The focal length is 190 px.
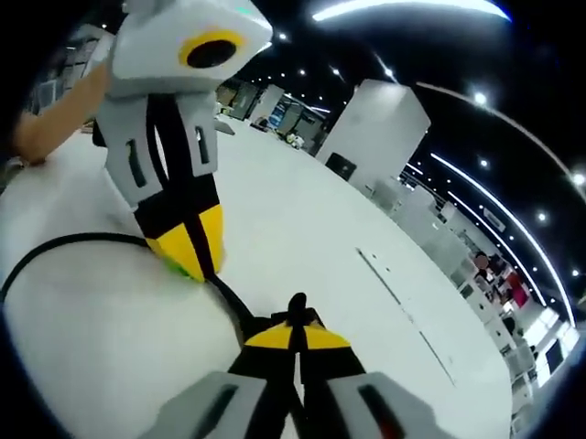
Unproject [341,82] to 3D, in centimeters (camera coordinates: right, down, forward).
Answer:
(104.3, -339.6, 330.4)

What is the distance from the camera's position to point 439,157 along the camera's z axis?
11.541 ft

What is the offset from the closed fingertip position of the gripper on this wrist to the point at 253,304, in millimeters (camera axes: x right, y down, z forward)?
(-43, -1, 10)

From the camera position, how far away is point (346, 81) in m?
3.16

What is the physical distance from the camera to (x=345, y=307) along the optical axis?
18.5cm

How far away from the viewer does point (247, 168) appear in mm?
392

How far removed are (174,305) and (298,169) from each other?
62.0 centimetres

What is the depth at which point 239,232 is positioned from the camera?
0.659ft

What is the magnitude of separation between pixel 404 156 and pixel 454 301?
304.1cm

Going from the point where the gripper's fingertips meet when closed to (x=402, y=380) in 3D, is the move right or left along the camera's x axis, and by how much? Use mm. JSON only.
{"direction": "right", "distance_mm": 95}

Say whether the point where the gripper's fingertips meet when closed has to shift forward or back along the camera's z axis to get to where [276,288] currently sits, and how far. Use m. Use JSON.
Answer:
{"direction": "forward", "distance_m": 0.036}

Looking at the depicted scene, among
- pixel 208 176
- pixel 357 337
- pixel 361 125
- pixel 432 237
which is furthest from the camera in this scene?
pixel 361 125

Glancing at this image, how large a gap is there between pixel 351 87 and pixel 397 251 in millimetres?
4455

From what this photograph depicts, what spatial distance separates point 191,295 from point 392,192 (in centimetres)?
250.2

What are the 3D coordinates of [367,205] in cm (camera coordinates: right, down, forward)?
(32.1, -12.0, 80.6)

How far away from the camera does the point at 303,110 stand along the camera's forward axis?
506.2cm

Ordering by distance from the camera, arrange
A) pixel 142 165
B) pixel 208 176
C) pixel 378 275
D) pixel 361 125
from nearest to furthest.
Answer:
1. pixel 142 165
2. pixel 208 176
3. pixel 378 275
4. pixel 361 125

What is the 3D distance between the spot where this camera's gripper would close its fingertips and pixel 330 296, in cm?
6.7

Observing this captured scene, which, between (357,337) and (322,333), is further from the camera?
(357,337)

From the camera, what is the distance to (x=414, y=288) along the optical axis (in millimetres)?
321

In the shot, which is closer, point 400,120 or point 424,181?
point 400,120

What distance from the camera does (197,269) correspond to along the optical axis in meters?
0.12

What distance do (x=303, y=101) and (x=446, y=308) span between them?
656.2 centimetres

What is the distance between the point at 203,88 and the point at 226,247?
0.14 metres

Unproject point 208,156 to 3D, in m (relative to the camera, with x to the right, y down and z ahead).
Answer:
(-0.057, -0.050, 0.111)

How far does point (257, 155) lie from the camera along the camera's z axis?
1.817ft

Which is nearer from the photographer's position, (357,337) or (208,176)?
(208,176)
